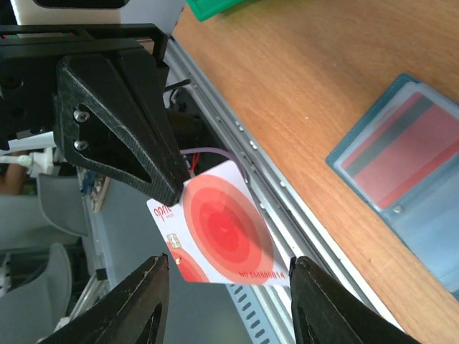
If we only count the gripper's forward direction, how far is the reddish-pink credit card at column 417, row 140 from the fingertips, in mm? 137 millimetres in the pointing direction.
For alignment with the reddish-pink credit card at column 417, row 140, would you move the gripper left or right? Right!
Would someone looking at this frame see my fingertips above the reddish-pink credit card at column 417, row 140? No.
